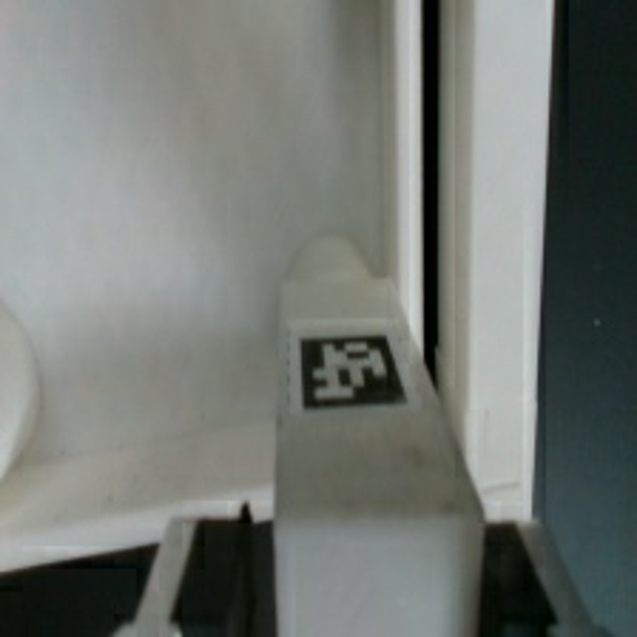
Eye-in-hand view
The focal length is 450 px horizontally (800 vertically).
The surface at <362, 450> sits 0.070 m from the camera.
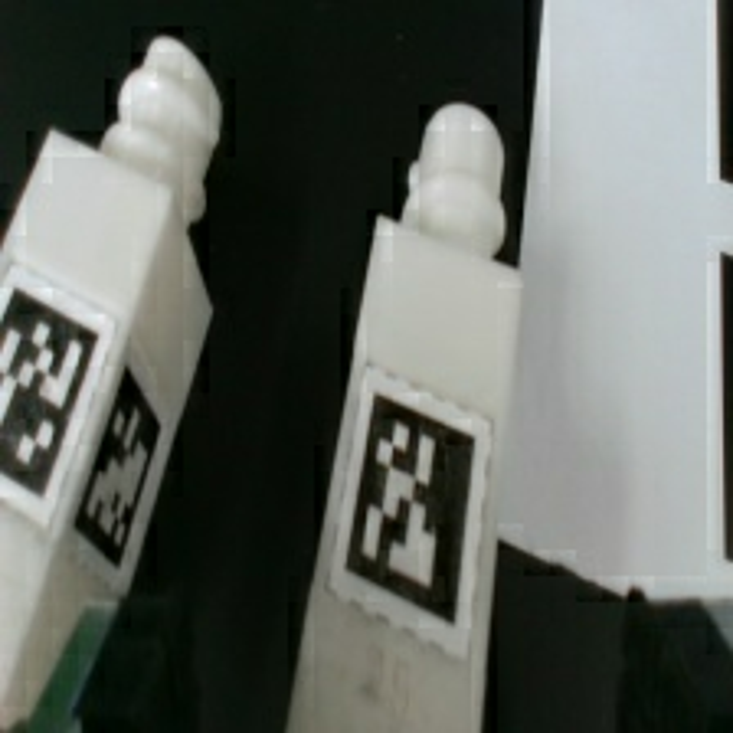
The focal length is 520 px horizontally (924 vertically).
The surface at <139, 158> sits 0.117 m from the camera.
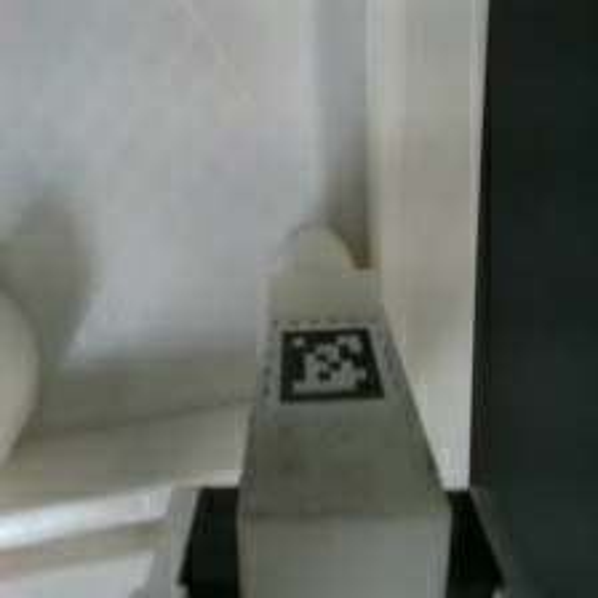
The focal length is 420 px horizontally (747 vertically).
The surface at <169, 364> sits 0.154 m from the camera.
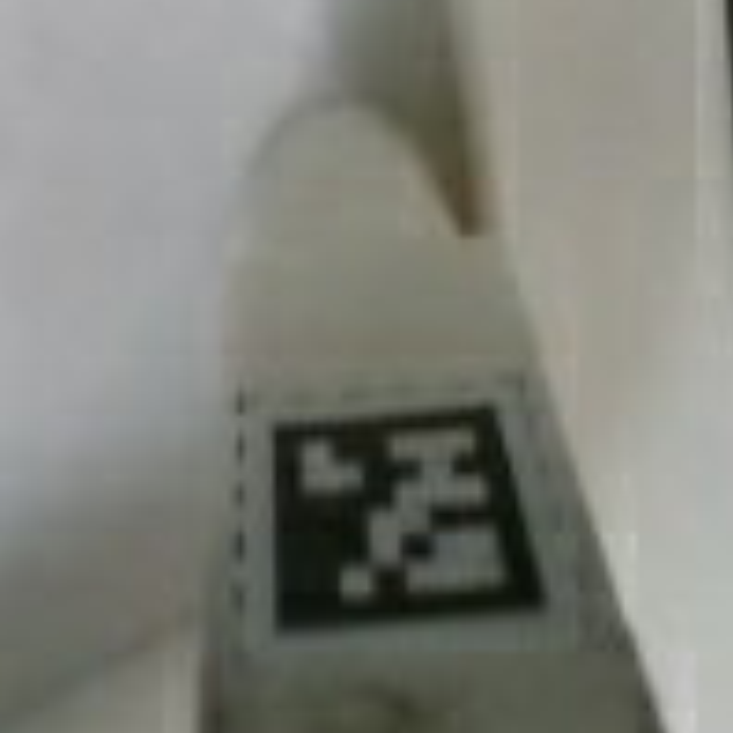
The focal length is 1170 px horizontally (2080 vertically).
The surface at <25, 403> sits 0.154 m from the camera.
